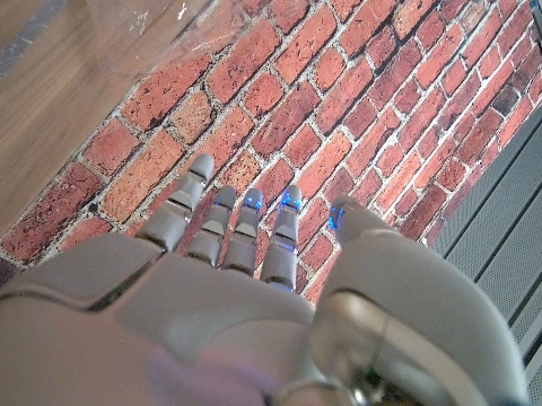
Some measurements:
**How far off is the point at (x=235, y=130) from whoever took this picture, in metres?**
0.517 m

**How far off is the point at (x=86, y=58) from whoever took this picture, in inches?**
11.0 in

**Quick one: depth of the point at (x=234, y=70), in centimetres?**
50.2 cm

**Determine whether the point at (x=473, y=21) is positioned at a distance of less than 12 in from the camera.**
No

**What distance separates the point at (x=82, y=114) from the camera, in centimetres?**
35.5 cm

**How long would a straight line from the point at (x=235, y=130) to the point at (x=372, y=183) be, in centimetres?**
37.5 cm

